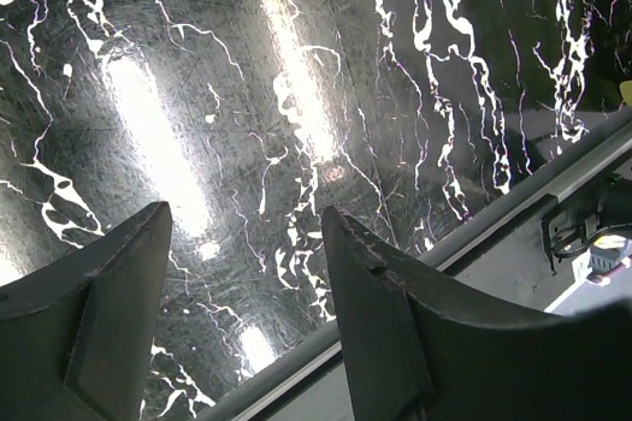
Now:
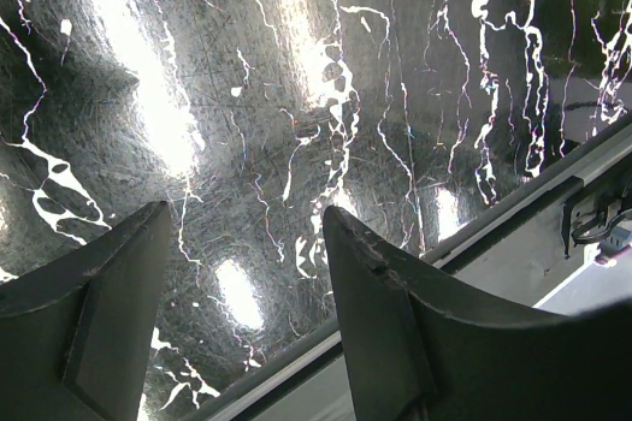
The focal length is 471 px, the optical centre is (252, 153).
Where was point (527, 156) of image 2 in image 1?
[494, 174]
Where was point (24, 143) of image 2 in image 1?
[35, 164]
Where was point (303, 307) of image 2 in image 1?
[289, 318]
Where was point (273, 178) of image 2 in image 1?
[249, 194]
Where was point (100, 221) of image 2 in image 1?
[98, 231]
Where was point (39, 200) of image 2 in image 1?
[47, 212]
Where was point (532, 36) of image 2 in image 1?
[477, 65]
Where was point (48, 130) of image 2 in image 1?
[54, 152]
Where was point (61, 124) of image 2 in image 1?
[65, 147]
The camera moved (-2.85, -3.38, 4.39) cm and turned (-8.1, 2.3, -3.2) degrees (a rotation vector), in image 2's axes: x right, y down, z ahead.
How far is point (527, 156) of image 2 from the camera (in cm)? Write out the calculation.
Same point in image 1: (494, 174)
Lens distortion: small
Without the rotation = (494, 174) rotated by (8.1, -2.3, 3.2) degrees = (471, 120)
Disparity in x = 471 - 527 = -56 px
Pixels from centre = 471 - 252 = 219 px
Depth = (focal length * move right - pixels from centre * move ahead) / disparity = (471 * (-2.85) - 219 * 4.39) / (-56) = (-1342.35 - 961.41) / (-56) = -2303.76 / (-56) = 41.1 cm
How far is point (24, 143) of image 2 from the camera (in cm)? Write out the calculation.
Same point in image 1: (35, 164)
Lens distortion: small
Without the rotation = (35, 164) rotated by (8.1, -2.3, 3.2) degrees = (11, 84)
Disparity in y = 84 - 143 = -59 px
Pixels from centre = 84 - 153 = -69 px
Depth = (focal length * move down - pixels from centre * move ahead) / disparity = (471 * (-3.38) - (-69) * 4.39) / (-59) = (-1591.98 - (-302.91)) / (-59) = -1289.07 / (-59) = 21.8 cm
